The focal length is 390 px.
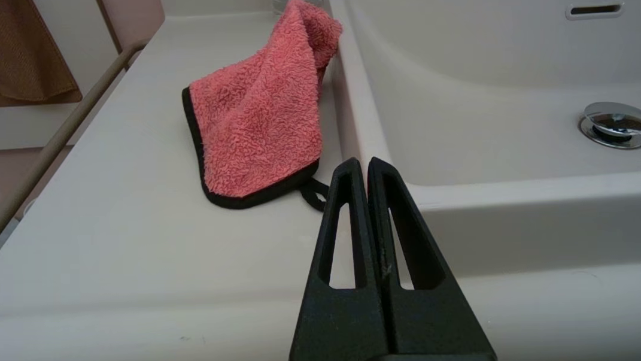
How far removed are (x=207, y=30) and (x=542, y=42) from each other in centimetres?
42.0

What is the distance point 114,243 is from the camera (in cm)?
24.2

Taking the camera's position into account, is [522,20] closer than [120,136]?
No

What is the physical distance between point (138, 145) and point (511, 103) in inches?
15.70

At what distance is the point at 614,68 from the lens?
1.505ft

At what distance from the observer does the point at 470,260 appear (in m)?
0.193

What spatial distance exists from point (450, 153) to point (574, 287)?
192mm

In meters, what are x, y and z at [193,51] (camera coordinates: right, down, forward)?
(-0.152, -0.154, 0.470)

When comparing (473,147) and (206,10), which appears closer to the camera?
(473,147)

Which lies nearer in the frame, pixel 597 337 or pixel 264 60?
pixel 597 337

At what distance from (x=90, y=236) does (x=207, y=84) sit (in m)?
0.134

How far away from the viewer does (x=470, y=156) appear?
0.366 metres

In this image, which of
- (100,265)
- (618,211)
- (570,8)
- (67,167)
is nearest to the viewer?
(618,211)

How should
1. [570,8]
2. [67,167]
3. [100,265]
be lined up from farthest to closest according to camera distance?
[570,8]
[67,167]
[100,265]

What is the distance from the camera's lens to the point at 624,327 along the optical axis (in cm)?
18.8

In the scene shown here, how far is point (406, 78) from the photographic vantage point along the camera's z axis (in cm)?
46.5

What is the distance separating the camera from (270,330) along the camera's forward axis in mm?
189

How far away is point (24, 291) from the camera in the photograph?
8.59 inches

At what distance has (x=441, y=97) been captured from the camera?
1.502 ft

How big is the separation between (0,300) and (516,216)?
274mm

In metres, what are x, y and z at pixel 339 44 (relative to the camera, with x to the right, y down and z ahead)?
(0.015, -0.112, 0.320)

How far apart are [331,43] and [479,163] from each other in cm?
17.3

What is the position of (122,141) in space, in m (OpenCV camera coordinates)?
(-0.164, -0.032, 0.325)
